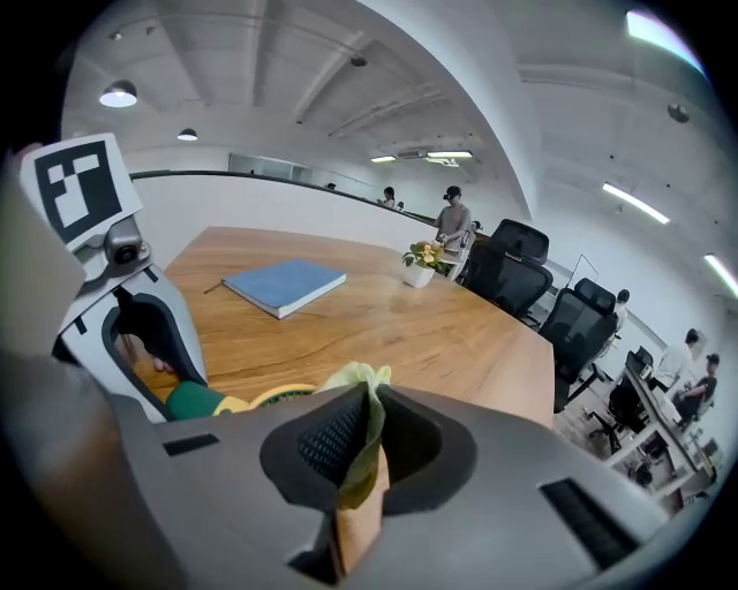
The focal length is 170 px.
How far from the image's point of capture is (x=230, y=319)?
19.7cm

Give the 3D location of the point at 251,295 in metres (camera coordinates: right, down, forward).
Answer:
(-0.189, -0.004, 0.241)

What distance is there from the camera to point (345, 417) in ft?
0.25

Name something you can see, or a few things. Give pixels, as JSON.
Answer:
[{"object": "cloth", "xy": [375, 429]}]

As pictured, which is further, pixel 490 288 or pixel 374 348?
pixel 490 288

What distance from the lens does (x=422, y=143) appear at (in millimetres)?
3666

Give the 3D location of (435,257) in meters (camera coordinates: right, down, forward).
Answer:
(0.187, -0.122, 0.498)

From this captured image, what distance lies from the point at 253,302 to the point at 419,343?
0.901 feet

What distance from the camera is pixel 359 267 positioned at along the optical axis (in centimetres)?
54.8

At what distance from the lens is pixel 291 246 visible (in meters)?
0.56

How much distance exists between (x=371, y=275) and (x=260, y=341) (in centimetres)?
37.3

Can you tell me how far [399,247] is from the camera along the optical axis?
1197mm

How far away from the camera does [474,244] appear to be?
1.01m

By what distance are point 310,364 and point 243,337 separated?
0.302 feet

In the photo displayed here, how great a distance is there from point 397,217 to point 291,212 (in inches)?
25.49

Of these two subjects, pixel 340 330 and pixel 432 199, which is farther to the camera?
pixel 432 199

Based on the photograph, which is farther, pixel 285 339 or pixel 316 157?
pixel 316 157

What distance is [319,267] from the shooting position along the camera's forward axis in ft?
1.35
